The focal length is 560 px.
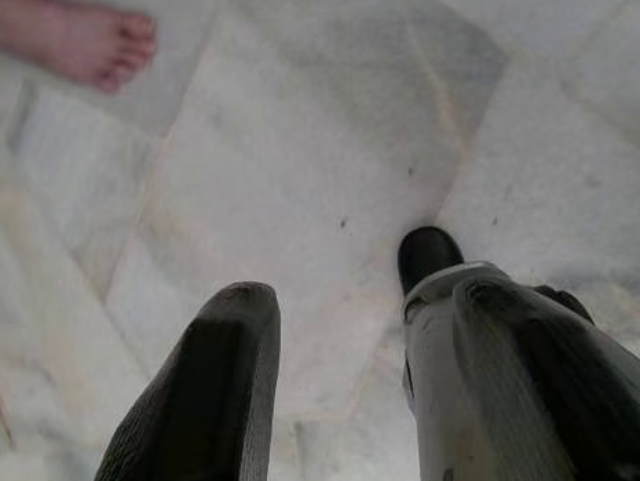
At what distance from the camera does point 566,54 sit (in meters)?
0.585

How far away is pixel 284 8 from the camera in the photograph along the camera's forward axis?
2.119 feet

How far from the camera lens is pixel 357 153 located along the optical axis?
24.98 inches

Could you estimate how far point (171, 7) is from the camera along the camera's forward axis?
67.5 centimetres

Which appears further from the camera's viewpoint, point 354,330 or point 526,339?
point 354,330

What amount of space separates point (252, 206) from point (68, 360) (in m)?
0.338

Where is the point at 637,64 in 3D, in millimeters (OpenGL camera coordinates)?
(328, 181, -574)

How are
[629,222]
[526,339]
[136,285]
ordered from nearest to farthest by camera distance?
[526,339] → [629,222] → [136,285]

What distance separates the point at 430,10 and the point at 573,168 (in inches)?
9.02

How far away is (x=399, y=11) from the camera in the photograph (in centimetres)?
61.7

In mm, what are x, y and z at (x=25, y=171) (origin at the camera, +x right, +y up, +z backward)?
(-390, 91, -747)

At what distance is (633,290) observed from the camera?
1.909 ft

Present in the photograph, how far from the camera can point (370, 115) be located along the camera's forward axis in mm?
629

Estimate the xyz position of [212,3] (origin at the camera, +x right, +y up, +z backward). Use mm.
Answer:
(-125, 278, -664)

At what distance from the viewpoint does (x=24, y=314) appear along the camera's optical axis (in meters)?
0.759

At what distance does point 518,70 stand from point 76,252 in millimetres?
579

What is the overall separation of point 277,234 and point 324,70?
194 mm

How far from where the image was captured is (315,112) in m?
0.642

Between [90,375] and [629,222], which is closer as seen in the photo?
[629,222]

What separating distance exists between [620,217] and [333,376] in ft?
1.177

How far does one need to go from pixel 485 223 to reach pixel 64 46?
1.743 ft

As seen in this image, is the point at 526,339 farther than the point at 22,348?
No

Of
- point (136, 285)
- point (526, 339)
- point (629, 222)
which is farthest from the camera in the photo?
point (136, 285)
